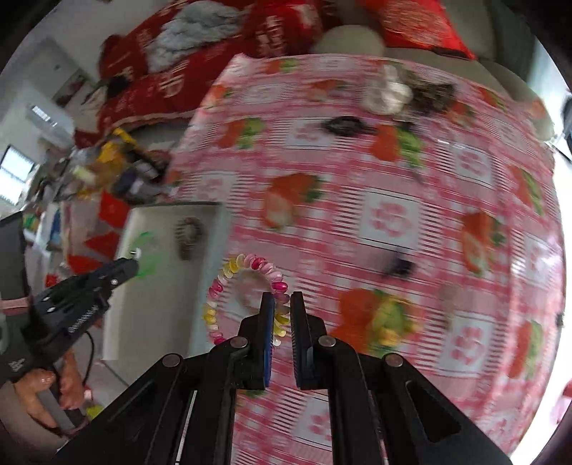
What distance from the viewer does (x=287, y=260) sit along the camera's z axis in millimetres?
250

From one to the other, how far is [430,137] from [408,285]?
0.733 ft

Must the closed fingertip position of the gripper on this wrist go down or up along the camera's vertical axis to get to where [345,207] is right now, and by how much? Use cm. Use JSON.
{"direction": "up", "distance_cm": 8.0}

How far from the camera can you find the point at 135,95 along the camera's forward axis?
3.543 feet

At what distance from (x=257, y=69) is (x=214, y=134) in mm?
240

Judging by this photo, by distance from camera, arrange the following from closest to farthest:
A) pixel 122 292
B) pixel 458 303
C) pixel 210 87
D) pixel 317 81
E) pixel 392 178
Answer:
pixel 458 303, pixel 392 178, pixel 122 292, pixel 317 81, pixel 210 87

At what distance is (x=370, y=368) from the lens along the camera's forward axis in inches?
2.59

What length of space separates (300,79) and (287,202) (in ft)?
0.98

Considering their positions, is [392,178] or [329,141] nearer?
[392,178]

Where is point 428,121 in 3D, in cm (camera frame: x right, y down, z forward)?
(23.1, -19.1, 24.4)

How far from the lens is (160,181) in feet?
2.25

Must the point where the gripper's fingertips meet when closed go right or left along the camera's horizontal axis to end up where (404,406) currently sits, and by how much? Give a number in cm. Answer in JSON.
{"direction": "right", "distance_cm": 3.5}

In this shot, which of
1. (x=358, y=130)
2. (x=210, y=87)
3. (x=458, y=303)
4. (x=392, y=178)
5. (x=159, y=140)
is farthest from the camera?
(x=159, y=140)

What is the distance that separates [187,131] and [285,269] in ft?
1.20

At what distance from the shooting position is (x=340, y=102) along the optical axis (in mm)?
306

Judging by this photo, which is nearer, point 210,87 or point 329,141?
point 329,141

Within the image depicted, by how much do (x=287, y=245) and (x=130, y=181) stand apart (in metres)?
0.57

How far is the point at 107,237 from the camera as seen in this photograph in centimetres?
40.5

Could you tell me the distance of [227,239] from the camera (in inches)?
10.97

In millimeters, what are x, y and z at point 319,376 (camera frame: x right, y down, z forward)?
(14, 47, 68)

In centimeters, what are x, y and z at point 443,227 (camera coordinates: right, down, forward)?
(19.1, -2.0, 20.5)

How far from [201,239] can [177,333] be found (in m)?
0.14

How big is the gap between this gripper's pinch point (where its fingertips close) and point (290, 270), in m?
0.12

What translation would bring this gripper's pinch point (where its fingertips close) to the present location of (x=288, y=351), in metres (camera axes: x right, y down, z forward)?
(0.008, 0.079, 0.089)

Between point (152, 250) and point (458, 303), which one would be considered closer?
point (458, 303)

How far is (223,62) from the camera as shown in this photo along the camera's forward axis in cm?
79.2

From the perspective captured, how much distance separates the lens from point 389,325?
195 millimetres
